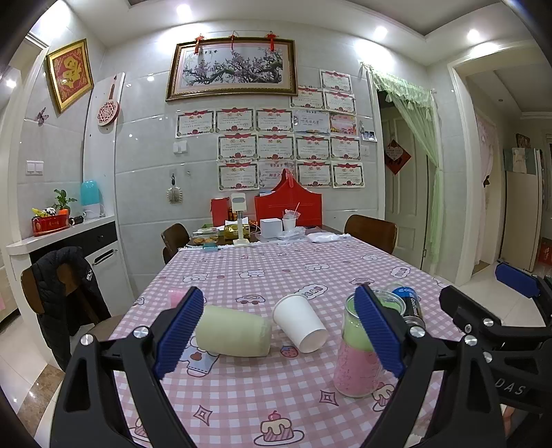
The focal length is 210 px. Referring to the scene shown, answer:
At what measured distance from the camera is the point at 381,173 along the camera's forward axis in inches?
62.96

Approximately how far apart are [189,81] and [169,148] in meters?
0.54

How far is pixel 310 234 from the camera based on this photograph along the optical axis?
1030mm

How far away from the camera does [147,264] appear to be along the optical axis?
1389 millimetres

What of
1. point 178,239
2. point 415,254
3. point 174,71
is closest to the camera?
point 178,239

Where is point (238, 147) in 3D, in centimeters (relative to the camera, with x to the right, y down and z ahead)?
(-26.6, -57.0, 136.8)

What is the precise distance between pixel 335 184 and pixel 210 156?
931 mm

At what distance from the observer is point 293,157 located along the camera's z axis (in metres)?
1.45

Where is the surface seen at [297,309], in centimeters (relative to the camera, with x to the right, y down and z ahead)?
(3.2, 12.9, 33.1)

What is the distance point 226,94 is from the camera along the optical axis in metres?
1.26

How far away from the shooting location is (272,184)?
1.46 meters

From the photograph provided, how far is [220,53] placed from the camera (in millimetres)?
1162

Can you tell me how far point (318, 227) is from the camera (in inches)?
49.84

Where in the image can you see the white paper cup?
(299, 322)

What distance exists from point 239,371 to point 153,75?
188.3 centimetres

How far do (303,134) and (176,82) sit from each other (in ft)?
3.47

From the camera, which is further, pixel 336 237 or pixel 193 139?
pixel 193 139

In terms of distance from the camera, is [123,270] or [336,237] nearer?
[336,237]
